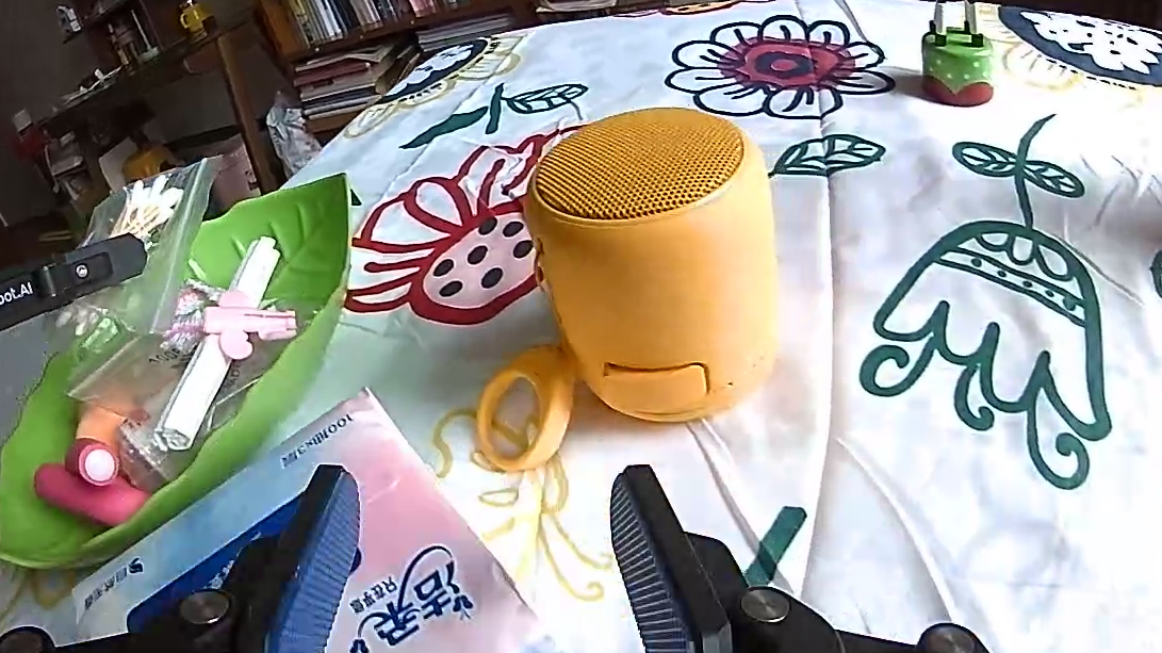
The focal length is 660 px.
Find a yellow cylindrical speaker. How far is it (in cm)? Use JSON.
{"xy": [655, 261], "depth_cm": 15.8}
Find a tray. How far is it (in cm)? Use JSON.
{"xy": [292, 231], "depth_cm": 35.0}
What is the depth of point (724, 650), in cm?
7.0
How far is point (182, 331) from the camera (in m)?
0.263
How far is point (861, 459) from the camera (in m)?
0.169
